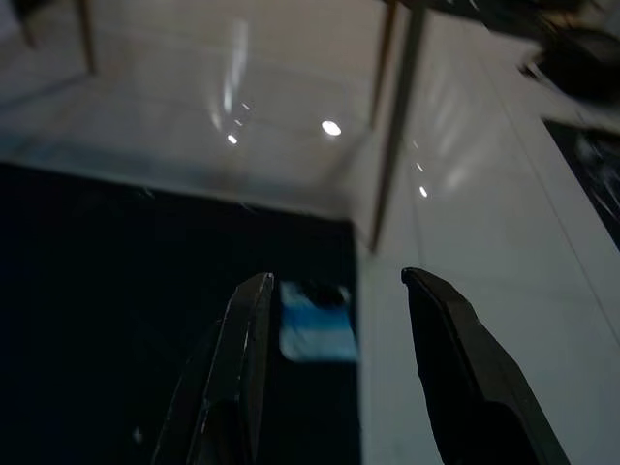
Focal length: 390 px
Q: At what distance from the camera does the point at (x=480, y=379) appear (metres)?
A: 0.069 metres
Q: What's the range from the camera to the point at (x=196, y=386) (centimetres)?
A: 7.0 centimetres
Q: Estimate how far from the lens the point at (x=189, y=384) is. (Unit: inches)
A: 2.8 inches
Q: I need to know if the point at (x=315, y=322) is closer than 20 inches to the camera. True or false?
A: false
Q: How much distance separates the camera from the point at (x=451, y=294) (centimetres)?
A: 9.0 centimetres
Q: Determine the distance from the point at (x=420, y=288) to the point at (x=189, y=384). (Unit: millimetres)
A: 56 millimetres
